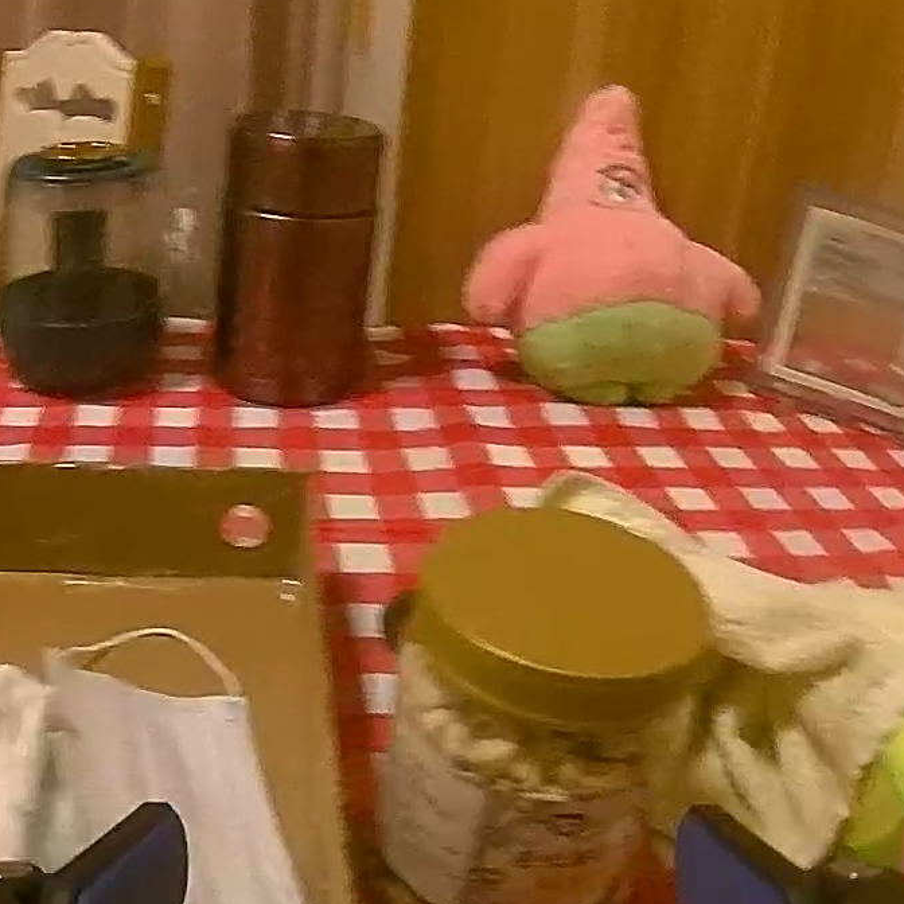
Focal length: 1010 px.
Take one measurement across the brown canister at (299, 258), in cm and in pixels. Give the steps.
Real size: about 10.2 cm
Endpoints: (222, 252), (371, 264)
Size in pixels = sqrt((371 - 222)^2 + (264 - 252)^2) = 149 px
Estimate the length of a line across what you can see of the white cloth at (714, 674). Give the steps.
Real size: about 10.9 cm
Endpoints: (666, 819), (750, 567)
Size in pixels = sqrt((750 - 666)^2 + (819 - 567)^2) = 266 px
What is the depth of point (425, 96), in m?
0.718
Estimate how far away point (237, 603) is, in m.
0.491
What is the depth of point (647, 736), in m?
0.296
